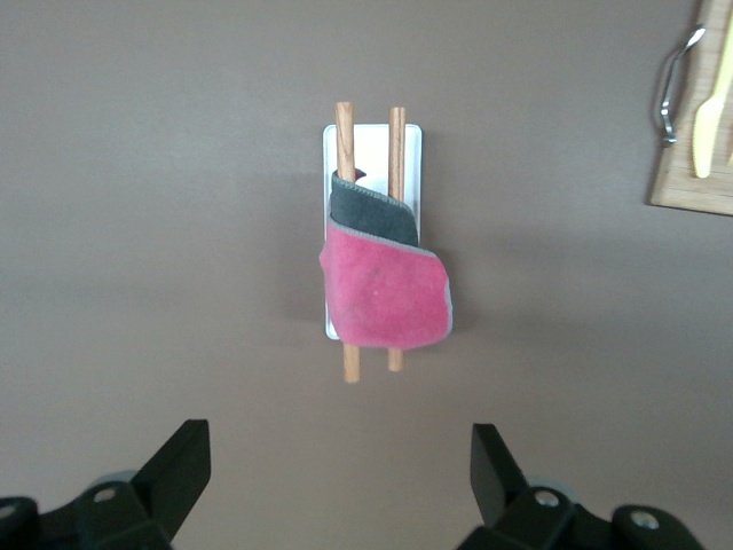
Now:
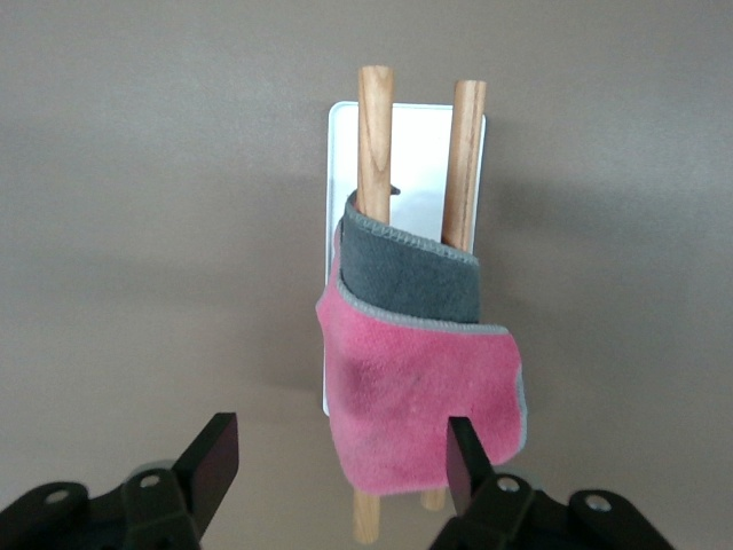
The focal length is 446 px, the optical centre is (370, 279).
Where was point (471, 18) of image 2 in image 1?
[409, 71]
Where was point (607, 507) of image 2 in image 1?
on the gripper
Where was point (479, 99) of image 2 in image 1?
[401, 116]
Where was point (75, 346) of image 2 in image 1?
[156, 296]
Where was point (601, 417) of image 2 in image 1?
[520, 333]
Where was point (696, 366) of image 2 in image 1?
[581, 292]
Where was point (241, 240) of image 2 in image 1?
[268, 217]
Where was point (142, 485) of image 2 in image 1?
on the gripper
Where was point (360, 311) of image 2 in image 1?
[340, 230]
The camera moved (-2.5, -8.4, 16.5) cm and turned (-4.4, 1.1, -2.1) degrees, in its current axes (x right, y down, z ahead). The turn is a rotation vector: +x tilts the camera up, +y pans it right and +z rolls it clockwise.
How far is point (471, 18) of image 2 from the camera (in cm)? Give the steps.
Match in image 1: (409, 71)
Lens distortion: small
With the camera's turn undone = (409, 71) rotated by (4.4, -1.1, 2.1) degrees = (410, 30)
Disparity in x = 410 − 471 = -61 px
Pixels from centre = 410 − 370 = 40 px
Depth = (focal length × move right − pixels from centre × move ahead) ÷ disparity = (446 × (-2.5) − 40 × 16.5) ÷ (-61) = (-1115 − 660) ÷ (-61) = -1775 ÷ (-61) = 29.1 cm
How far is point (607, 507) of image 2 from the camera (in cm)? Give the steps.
Match in image 1: it moves with the camera, so can't triangulate
Depth by eye ≈ 9.9 cm
